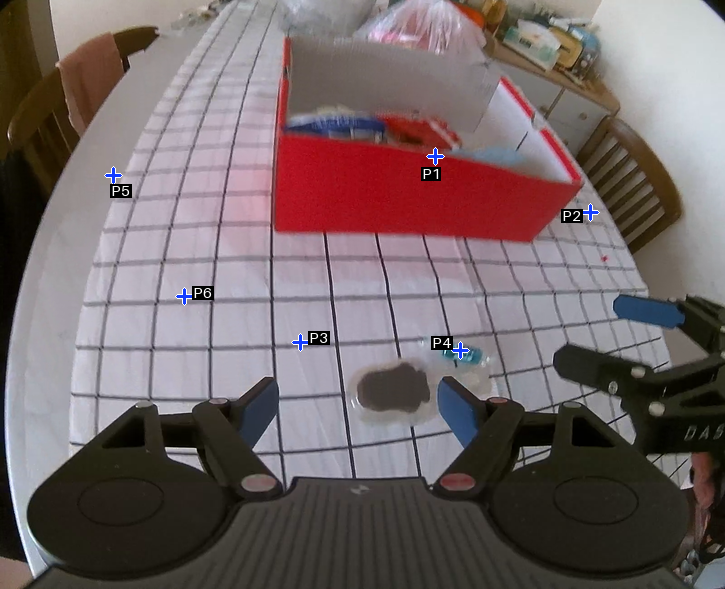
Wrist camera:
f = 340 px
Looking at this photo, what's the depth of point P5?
277 mm
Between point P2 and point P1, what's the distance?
366 mm
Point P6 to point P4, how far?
221 mm
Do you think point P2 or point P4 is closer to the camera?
point P4
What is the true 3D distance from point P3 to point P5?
278 mm
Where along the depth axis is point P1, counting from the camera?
212 mm
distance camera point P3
244 mm
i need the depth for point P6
239 mm
